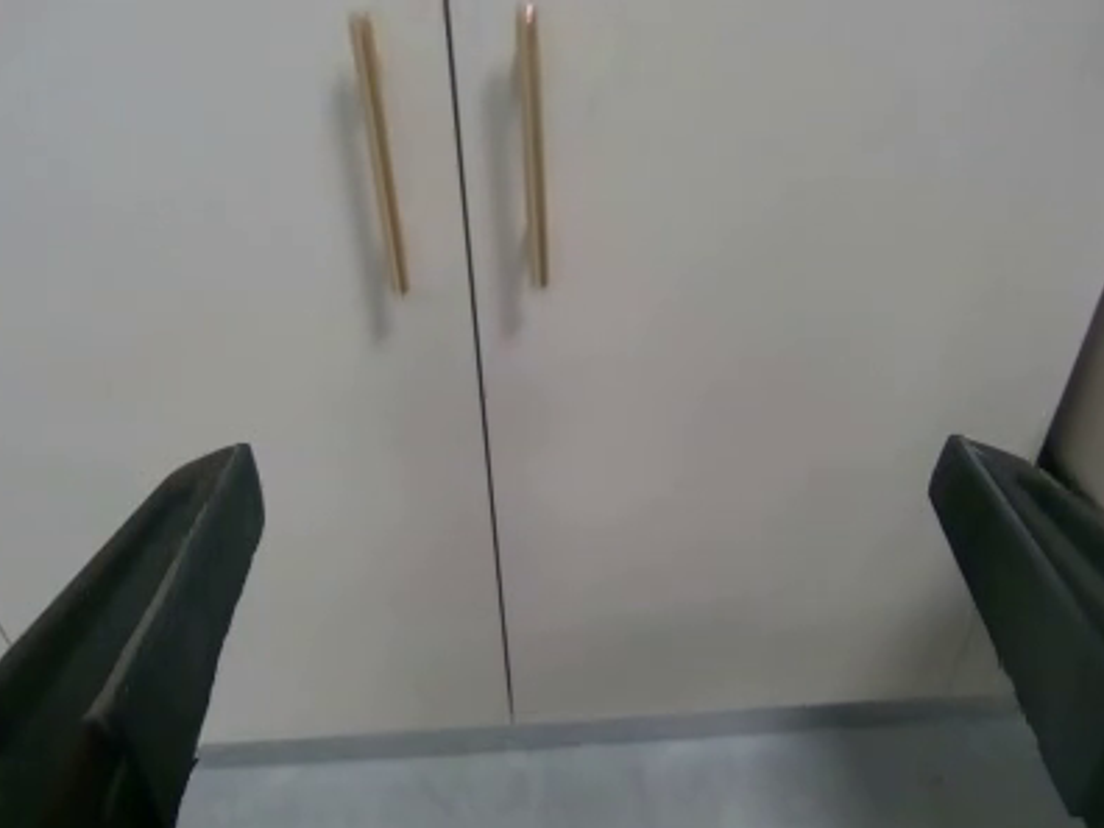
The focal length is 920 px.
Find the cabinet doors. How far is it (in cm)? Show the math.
Pixel: (762, 335)
Endpoints: (483, 361), (1071, 361)
Apparent size = 1071 − 483 = 588 px
Actual size ≈ 40.7 cm
Depth = focal length × actual size / apparent size = 920 × 40.7 / 588 = 63.7 cm
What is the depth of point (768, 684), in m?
0.841
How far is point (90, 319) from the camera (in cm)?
56.7
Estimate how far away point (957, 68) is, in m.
0.498
